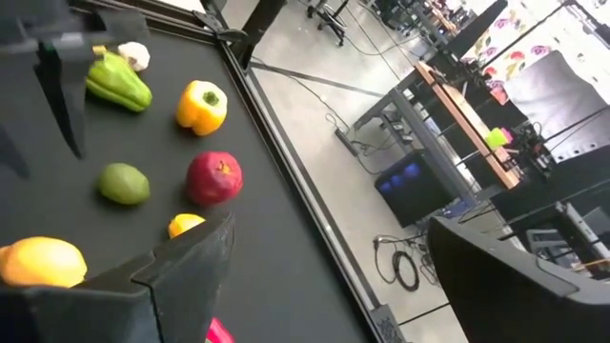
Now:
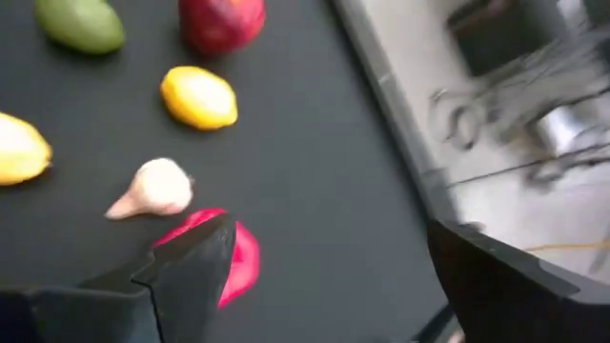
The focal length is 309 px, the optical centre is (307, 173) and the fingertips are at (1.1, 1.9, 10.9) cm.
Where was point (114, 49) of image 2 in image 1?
[141, 201]
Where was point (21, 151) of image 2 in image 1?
[73, 267]
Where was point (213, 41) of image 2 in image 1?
[208, 197]
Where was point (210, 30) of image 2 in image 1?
[208, 190]
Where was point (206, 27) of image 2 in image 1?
[205, 187]
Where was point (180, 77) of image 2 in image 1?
[184, 220]
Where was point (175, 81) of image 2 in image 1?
[181, 223]
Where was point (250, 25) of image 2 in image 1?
[234, 187]
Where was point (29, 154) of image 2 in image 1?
[76, 270]
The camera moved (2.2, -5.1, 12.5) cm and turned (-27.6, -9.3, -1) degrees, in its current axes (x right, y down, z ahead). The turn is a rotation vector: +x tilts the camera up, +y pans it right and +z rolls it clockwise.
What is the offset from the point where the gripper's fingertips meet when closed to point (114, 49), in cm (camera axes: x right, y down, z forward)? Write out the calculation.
Match in image 1: (141, 201)
Lens distortion: small
With the camera's turn undone = (141, 201) rotated by (27.6, 9.3, 1) degrees = (193, 46)
Disparity in x = 193 - 114 = 79 px
Pixels from centre = 193 - 307 = -114 px
Depth = (focal length × move right - pixels from centre × move ahead) / disparity = (309 × 2.2 - (-114) × 12.5) / 79 = (679.8 - (-1425)) / 79 = 2104.8 / 79 = 26.6 cm
Right of the camera ≈ -16.8 cm
Down from the camera ≈ -10.8 cm
From the fingertips = (right, down, depth) - fingertips = (-16.8, -10.8, 26.6) - (1.1, 1.9, 10.9) = (-17.9, -12.7, 15.7) cm
Between the fingers? no
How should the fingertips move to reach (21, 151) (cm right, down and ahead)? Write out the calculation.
Match in image 1: (73, 267)
Lens distortion: small
With the camera's turn undone = (73, 267) rotated by (27.6, 9.3, 1) degrees = (148, 110)
Disparity in x = 148 - 21 = 127 px
Pixels from centre = 148 - 307 = -159 px
Depth = (focal length × move right - pixels from centre × move ahead) / disparity = (309 × 2.2 - (-159) × 12.5) / 127 = (679.8 - (-1987.5)) / 127 = 2667.3 / 127 = 21.0 cm
Right of the camera ≈ -19.7 cm
Down from the camera ≈ -1.5 cm
From the fingertips = (right, down, depth) - fingertips = (-19.7, -1.5, 21.0) - (1.1, 1.9, 10.9) = (-20.8, -3.4, 10.1) cm
Between the fingers? no
